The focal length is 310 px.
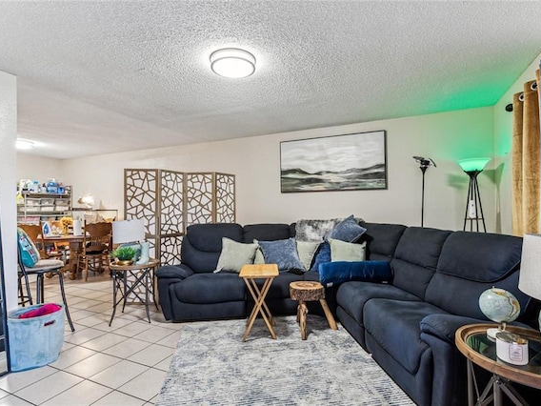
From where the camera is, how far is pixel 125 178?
3947 mm

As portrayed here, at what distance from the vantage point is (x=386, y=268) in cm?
310

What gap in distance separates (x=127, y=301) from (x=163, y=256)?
2.27 feet

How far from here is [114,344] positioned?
2.80m

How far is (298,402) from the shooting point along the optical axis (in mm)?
1843

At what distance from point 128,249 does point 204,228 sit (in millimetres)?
924

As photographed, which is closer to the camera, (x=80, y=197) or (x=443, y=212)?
(x=443, y=212)

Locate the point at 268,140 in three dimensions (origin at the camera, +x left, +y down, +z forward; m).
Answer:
(0.03, -0.98, 4.84)

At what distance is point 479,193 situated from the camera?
3539 mm

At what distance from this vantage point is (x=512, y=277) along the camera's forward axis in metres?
1.87

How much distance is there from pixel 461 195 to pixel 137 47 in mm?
3723

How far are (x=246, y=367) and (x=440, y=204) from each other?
2.98 m

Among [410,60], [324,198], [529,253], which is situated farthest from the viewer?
[324,198]

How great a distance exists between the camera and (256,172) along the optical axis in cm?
493

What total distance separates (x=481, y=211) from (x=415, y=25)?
2.45m

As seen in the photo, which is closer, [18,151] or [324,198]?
[324,198]

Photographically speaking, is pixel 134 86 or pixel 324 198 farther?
pixel 324 198

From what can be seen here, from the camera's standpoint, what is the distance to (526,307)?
1720 millimetres

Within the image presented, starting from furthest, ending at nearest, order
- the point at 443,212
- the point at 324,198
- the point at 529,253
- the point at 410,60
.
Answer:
1. the point at 324,198
2. the point at 443,212
3. the point at 410,60
4. the point at 529,253

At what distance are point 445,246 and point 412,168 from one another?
1.66 meters

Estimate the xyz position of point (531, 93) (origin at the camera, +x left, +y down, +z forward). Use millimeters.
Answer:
(-1929, -804, 2181)

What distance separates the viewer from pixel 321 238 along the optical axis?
3.81m

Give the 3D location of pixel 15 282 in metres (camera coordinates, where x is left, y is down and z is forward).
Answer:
(2.15, 0.67, 2.70)
